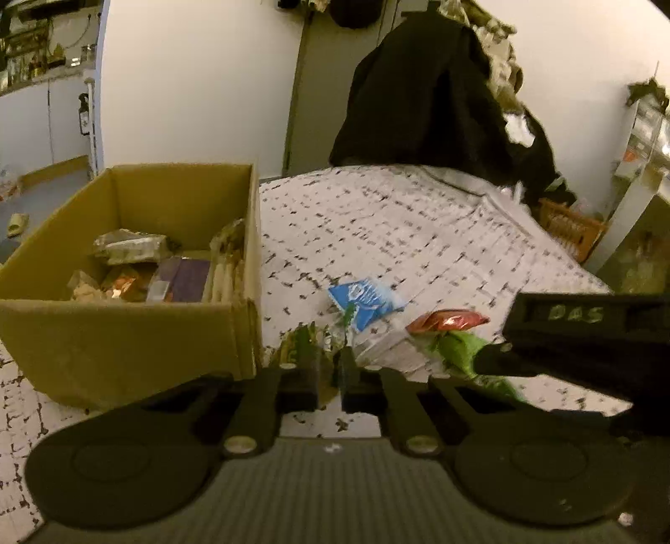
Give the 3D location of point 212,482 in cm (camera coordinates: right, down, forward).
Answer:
(-2.2, 3.7, 4.5)

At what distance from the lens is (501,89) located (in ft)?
1.577

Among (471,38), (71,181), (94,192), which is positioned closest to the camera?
(94,192)

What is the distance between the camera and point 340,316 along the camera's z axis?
25.3cm

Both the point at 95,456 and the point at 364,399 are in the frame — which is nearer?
the point at 95,456

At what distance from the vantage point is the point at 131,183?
0.784 feet

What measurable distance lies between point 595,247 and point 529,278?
1.028 ft

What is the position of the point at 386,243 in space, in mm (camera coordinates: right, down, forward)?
(63, -41, 354)

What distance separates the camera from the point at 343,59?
3.545ft

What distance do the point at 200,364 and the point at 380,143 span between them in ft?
1.801

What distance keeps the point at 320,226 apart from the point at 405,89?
1.085 feet

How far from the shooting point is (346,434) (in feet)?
0.558

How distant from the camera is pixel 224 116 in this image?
1171 mm

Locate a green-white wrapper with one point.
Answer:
[308,343]

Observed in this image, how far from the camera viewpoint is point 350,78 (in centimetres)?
109.8

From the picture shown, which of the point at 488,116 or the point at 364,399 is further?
the point at 488,116

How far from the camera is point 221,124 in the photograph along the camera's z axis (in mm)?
1183

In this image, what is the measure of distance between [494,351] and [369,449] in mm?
100
